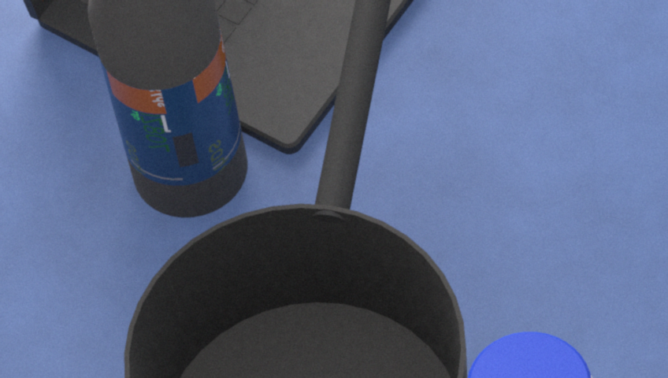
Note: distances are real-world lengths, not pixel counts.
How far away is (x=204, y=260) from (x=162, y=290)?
0.115ft

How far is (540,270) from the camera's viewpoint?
5.902 feet

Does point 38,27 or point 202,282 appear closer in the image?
point 202,282

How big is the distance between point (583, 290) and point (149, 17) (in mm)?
335

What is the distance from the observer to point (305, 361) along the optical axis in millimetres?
1774

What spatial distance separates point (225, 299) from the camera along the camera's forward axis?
1.764 m

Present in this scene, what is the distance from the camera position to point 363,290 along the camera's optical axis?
177.2 cm

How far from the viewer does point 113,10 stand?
1673 mm

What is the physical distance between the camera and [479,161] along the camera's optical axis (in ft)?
6.053

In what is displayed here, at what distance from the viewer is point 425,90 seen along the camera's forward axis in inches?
73.92

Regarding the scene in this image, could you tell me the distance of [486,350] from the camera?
5.313 ft

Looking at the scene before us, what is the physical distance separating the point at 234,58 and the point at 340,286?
0.199 meters

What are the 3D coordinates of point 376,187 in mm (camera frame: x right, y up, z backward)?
(28, 1, -1842)

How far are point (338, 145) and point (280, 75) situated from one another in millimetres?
175

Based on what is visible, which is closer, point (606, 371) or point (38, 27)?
point (606, 371)

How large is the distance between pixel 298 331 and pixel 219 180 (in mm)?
113

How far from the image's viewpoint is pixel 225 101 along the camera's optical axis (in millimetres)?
1768

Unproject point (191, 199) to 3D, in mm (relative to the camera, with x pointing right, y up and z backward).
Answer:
(-92, -7, -1823)

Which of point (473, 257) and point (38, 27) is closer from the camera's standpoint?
point (473, 257)

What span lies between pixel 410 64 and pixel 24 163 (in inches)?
10.41

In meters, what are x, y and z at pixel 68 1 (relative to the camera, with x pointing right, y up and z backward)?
(-0.180, 0.127, -1.925)
